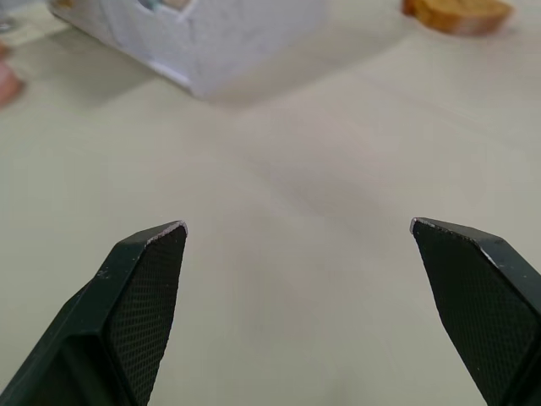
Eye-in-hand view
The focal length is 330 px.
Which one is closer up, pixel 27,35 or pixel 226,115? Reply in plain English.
When pixel 27,35 and pixel 226,115 are compared by distance to the camera, the closer is pixel 226,115.
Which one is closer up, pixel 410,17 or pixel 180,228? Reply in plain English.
When pixel 410,17 and pixel 180,228 are compared by distance to the camera, the closer is pixel 180,228.
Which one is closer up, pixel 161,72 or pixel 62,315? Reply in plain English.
When pixel 161,72 and pixel 62,315 are compared by distance to the camera, the closer is pixel 62,315.
